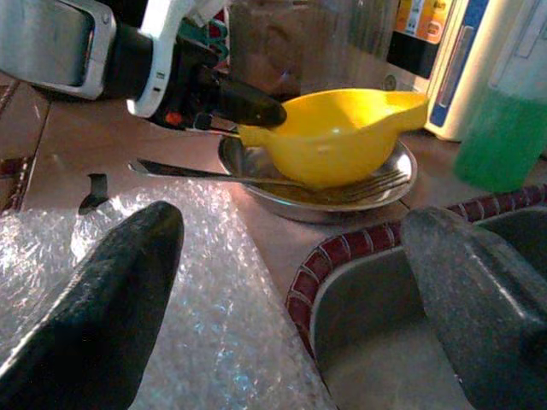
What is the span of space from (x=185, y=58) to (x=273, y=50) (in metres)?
0.211

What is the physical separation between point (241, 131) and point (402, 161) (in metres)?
0.141

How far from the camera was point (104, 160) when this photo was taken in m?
0.313

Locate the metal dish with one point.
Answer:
[343,200]

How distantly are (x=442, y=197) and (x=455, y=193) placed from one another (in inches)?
0.69

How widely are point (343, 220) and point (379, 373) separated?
0.534ft

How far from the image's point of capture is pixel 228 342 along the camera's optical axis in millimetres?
154

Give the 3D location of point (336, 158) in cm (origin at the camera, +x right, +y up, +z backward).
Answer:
(4.5, 2.9, -23.8)

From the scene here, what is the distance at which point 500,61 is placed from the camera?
0.272 meters

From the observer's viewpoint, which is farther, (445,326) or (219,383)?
(219,383)

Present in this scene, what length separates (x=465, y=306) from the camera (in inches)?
2.76

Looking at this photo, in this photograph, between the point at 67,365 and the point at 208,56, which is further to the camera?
the point at 208,56

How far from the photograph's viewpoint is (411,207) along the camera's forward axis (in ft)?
0.924

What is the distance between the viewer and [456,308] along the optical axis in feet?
0.240

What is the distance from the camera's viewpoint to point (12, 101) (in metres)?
0.414

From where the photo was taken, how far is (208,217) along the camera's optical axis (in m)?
0.231

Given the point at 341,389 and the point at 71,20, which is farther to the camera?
the point at 341,389

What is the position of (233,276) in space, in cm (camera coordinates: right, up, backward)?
(-2.1, -4.2, -18.7)
